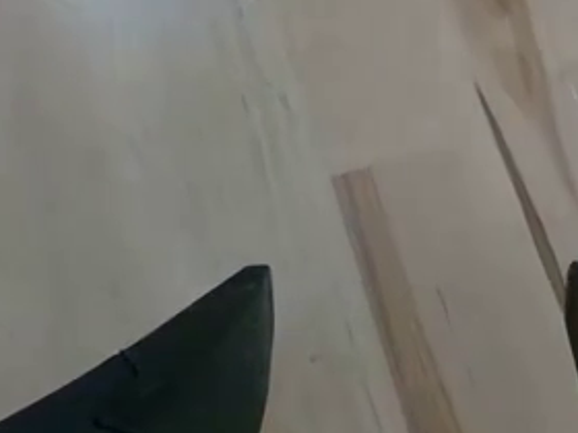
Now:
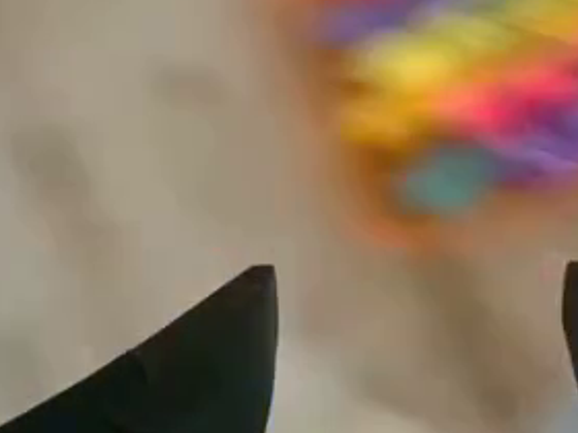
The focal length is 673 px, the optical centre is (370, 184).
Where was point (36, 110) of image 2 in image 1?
out of view
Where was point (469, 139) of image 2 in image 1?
out of view
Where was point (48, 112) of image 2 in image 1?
out of view
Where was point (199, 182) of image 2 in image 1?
out of view
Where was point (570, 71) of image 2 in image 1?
out of view
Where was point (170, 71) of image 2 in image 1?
out of view
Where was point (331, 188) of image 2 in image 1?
out of view
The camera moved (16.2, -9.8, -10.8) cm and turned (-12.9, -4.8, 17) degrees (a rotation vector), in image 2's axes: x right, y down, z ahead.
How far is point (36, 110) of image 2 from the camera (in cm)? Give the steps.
In image 1: out of view, so can't triangulate
Depth by eye ≈ 27.4 cm
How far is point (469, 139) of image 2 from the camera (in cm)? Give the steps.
In image 1: out of view, so can't triangulate
Depth by eye ≈ 24.6 cm
